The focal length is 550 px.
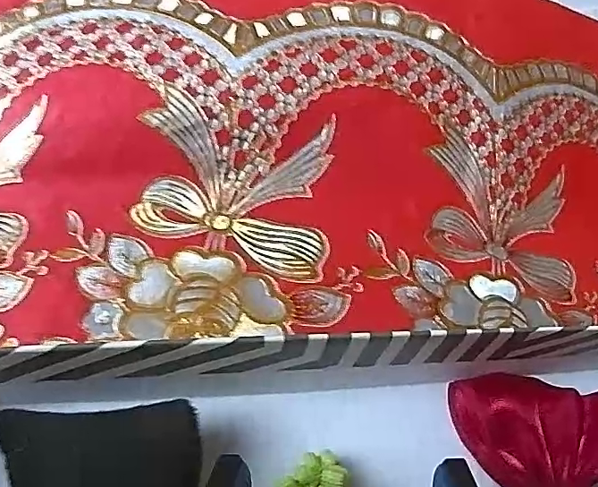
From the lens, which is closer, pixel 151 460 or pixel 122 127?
pixel 151 460

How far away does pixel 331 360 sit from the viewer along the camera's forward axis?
14.4cm

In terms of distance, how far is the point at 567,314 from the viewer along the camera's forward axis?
198 mm

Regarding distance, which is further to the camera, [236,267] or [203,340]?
[236,267]

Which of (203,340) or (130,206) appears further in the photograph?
(130,206)

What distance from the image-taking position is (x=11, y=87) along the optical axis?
18.5cm

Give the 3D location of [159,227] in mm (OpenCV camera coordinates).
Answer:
(-48, -6, 187)

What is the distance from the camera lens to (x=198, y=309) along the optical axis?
0.575 feet

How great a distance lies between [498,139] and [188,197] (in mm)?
127

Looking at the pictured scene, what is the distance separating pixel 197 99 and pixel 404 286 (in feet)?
0.330

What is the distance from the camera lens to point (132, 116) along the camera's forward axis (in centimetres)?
19.0

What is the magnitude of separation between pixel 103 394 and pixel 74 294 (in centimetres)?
4.3

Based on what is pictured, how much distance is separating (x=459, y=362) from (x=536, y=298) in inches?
2.57

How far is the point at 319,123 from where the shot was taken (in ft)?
0.670

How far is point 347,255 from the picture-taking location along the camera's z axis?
0.642 ft

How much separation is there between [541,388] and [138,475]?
0.418 feet

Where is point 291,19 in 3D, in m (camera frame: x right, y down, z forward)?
(-0.004, -0.091, 0.209)

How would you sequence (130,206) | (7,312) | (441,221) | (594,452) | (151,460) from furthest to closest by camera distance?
1. (441,221)
2. (130,206)
3. (7,312)
4. (594,452)
5. (151,460)

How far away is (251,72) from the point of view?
0.201 m

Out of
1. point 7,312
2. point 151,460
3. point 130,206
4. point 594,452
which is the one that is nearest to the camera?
point 151,460

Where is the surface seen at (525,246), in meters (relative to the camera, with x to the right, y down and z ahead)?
(0.093, -0.001, 0.216)

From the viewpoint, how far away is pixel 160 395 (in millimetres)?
147

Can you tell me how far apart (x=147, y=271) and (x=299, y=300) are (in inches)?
2.02
